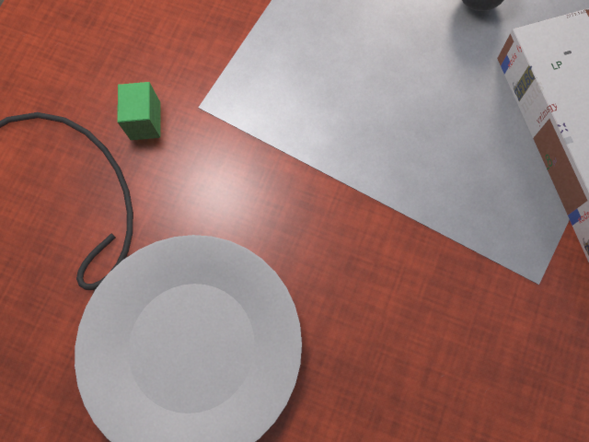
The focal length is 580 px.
Along the viewing direction, how far away is point x=176, y=319, in centimetres? Return JSON. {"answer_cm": 57.0}
Looking at this photo, what's the depth of point x=428, y=197, in centimetres? Return JSON. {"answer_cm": 59.8}
Depth to the block seen at x=139, y=110, please. I need it in centimetres. Return JSON. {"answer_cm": 59.2}
Is the camera more than 30 cm away from the plate seen at x=188, y=344? Return JSON. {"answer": true}
What's the camera's distance to point x=571, y=308, in centimetres? Return JSON. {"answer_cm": 56.1}
